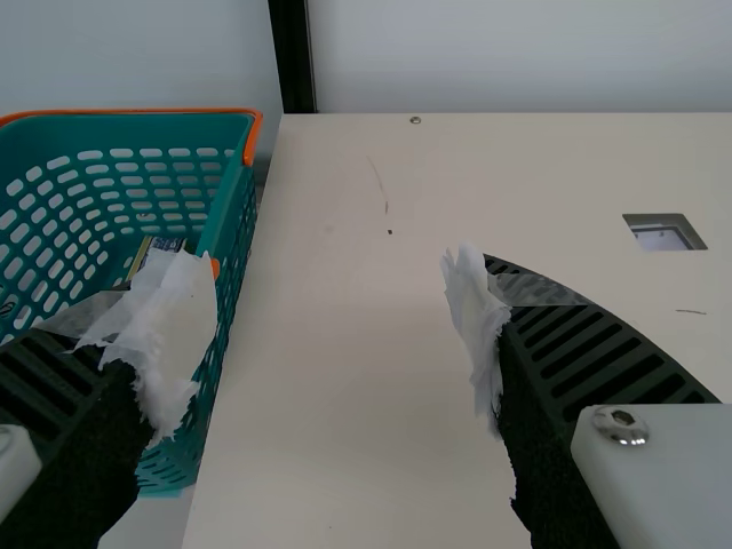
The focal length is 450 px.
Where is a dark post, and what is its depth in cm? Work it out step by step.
Location: (294, 58)
Endpoints: (276, 57), (310, 54)
Span in pixels = sqrt((310 - 276)^2 + (57 - 54)^2) = 34 px
Actual span: about 4.2 cm
Distance = focal length * actual span / span in pixels = 450 * 4.2 / 34 = 55.6 cm
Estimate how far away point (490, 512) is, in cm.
26.7
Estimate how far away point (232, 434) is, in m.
0.30
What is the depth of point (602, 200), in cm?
45.9
